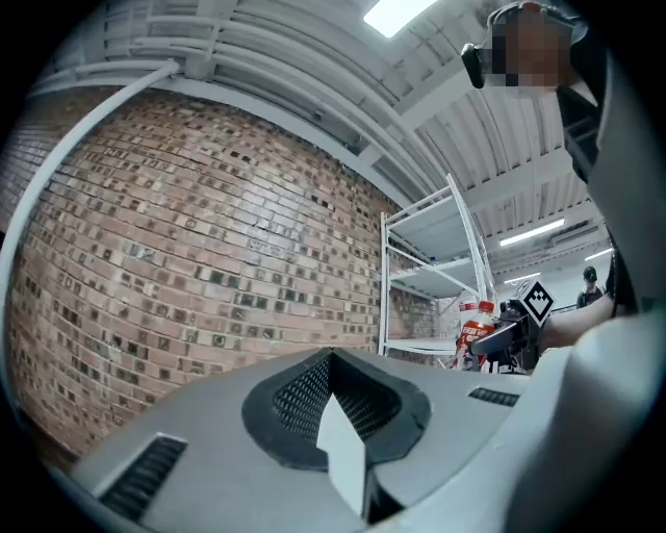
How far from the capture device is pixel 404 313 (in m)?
1.186

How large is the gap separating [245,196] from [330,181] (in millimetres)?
619

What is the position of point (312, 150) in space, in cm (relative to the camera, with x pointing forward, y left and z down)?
(104.7, 15.6, -88.2)

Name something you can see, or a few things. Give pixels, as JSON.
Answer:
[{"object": "bottle", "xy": [476, 328]}]

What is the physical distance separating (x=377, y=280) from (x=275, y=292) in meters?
0.700

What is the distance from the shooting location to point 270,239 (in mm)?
725

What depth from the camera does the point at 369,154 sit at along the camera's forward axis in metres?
1.339

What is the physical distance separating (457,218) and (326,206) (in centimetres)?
95.5

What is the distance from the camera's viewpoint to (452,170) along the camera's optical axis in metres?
1.600

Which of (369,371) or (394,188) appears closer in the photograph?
(369,371)

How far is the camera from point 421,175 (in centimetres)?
137.2

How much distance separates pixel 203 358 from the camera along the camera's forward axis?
1.462ft

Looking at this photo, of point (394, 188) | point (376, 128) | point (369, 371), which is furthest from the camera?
point (394, 188)

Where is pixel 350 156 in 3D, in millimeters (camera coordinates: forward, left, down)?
(1302, -161, -1019)

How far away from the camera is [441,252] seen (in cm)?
144.6

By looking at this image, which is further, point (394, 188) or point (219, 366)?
point (394, 188)

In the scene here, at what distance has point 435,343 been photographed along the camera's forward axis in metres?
0.772

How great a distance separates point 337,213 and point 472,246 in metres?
0.809
